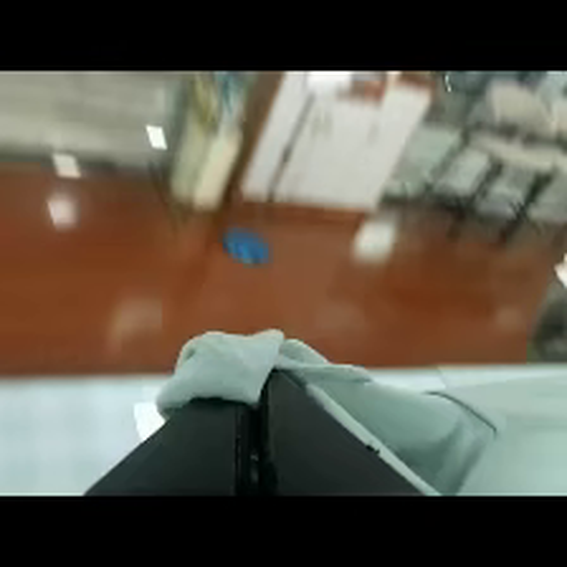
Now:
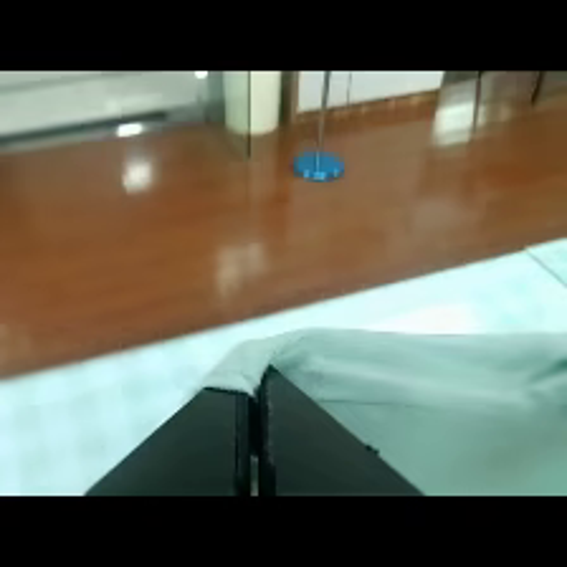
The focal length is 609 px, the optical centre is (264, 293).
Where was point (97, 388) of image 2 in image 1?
out of view
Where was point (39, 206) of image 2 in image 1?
out of view
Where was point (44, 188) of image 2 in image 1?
out of view
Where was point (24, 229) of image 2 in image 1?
out of view
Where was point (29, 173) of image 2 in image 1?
out of view
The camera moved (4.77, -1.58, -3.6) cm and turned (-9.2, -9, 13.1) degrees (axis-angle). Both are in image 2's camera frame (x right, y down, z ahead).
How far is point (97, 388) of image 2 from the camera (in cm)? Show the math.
Match in image 1: out of view, so can't triangulate
Depth ≈ 87.7 cm
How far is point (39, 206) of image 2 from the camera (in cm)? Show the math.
Match in image 1: out of view, so can't triangulate
Depth ≈ 120.3 cm
